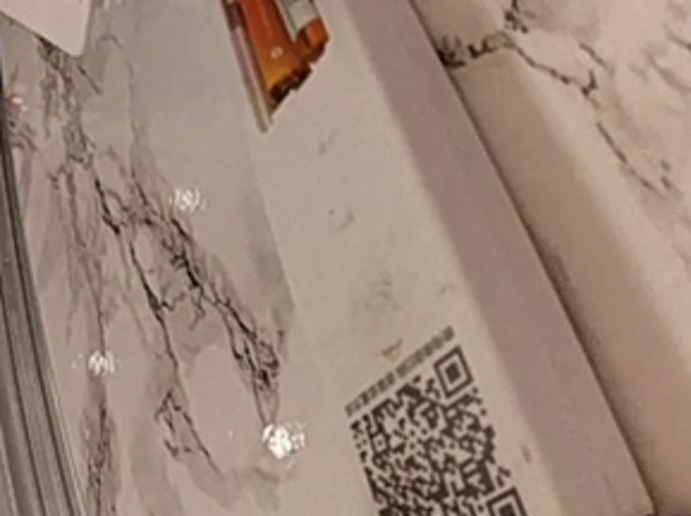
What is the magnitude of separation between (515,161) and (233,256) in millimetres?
86

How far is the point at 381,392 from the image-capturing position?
115 millimetres

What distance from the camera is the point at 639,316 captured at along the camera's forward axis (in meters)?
0.11

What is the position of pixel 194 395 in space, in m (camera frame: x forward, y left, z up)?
(0.202, 0.037, -0.035)

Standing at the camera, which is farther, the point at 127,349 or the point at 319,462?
the point at 127,349

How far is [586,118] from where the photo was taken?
0.380 ft

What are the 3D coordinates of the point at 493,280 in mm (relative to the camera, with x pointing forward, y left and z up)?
(107, -19, -3)

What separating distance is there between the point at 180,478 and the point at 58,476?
0.321 ft

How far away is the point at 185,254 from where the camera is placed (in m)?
0.21

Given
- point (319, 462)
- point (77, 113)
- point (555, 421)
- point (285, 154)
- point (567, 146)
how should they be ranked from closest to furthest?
point (555, 421) → point (567, 146) → point (285, 154) → point (319, 462) → point (77, 113)

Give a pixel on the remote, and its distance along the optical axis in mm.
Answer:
(412,292), 112 mm

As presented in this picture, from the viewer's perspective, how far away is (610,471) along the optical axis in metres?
0.10

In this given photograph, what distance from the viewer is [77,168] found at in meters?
0.28

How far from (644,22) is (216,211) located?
11.9cm

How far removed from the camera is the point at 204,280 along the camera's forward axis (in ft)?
0.66

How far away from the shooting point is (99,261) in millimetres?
259

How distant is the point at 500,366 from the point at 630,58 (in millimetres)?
48

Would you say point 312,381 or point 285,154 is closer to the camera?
point 285,154
